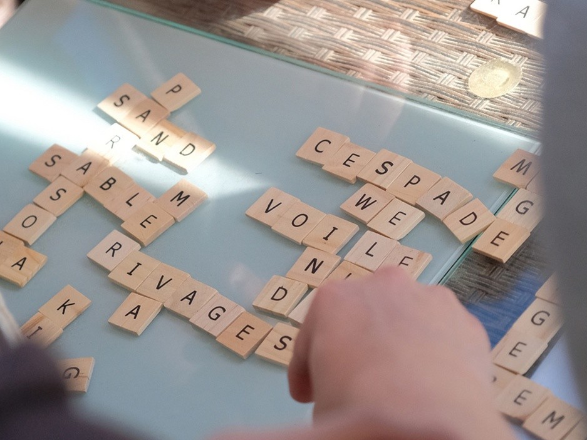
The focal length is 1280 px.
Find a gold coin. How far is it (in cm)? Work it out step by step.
Position in the image: (494, 79)
Endpoints: (468, 87), (522, 71)
Size in pixels = √((522 − 468)² + (87 − 71)²) = 56 px
Actual size ≈ 2.7 cm
Depth = focal length × actual size / size in pixels = 1280 × 2.7 / 56 = 61.7 cm
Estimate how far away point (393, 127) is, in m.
0.61
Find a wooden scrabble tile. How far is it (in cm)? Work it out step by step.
Position in the image: (500, 240)
Endpoints: (473, 250), (528, 230)
Size in pixels = √((528 − 473)² + (250 − 230)²) = 59 px
Actual size ≈ 2.5 cm
Depth = focal length × actual size / size in pixels = 1280 × 2.5 / 59 = 54.2 cm
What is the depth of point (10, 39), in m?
0.71
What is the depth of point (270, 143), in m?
0.62
